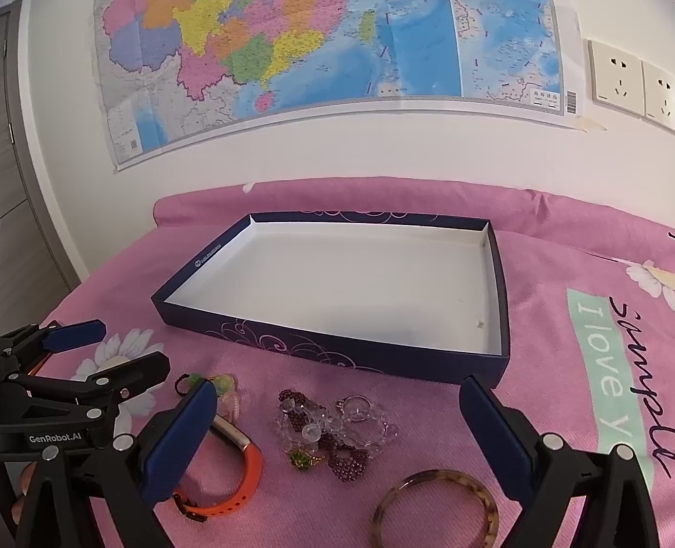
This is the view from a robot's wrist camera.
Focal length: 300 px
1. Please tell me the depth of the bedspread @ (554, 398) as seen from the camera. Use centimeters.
Around 14.1cm
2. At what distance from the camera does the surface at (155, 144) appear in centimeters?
Around 50.9cm
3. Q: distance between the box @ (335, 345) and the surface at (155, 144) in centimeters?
Around 60.1cm
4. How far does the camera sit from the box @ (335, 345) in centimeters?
Around 18.4cm
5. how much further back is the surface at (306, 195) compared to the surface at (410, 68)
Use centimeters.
Around 13.2cm
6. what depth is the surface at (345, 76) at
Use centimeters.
Around 33.4cm
